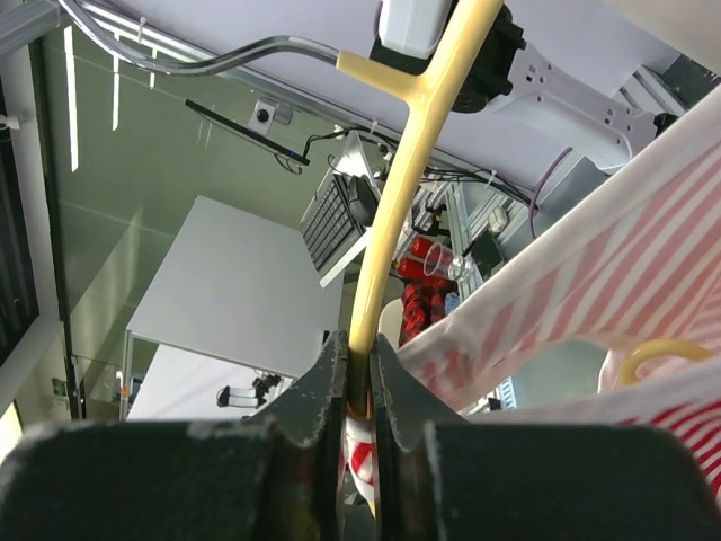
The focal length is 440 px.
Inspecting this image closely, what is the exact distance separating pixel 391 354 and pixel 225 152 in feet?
10.282

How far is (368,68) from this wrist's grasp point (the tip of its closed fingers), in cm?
8.3

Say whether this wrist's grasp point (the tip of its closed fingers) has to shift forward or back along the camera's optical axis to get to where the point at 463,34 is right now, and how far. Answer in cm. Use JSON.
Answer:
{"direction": "back", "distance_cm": 6.1}

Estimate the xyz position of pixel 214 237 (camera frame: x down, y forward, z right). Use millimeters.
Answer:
(-265, 3066, -1047)

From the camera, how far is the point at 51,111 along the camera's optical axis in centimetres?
290.1

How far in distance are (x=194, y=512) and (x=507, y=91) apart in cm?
46.9

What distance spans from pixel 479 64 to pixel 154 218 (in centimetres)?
347.3

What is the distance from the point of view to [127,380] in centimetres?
319.6

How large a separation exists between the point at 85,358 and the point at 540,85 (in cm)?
553.6

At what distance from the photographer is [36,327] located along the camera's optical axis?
4.312m

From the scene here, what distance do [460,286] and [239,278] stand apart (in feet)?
6.948

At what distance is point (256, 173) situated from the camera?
10.053 feet

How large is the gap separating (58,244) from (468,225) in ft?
12.523

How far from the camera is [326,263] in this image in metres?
1.149

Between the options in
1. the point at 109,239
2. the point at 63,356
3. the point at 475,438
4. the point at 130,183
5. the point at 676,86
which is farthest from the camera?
the point at 63,356

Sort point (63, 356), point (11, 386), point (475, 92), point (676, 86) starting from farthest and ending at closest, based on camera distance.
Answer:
point (63, 356) > point (11, 386) > point (676, 86) > point (475, 92)

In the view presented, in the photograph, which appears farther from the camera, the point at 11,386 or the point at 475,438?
the point at 11,386

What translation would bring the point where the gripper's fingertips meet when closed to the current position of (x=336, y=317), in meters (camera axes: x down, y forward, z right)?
(0.271, 2.919, -0.198)

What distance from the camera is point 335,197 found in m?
0.989

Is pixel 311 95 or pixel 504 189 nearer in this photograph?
pixel 311 95

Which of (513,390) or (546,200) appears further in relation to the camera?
(546,200)

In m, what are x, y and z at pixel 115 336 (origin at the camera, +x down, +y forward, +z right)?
(0.629, 4.503, -2.568)

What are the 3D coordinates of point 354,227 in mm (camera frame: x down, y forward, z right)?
(-103, 945, -23)

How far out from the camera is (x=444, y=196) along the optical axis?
150.1cm

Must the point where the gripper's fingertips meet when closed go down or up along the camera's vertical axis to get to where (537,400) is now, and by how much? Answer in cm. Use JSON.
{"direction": "down", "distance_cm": 19.0}

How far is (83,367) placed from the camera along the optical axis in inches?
179.76

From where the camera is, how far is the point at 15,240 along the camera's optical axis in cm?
366.4
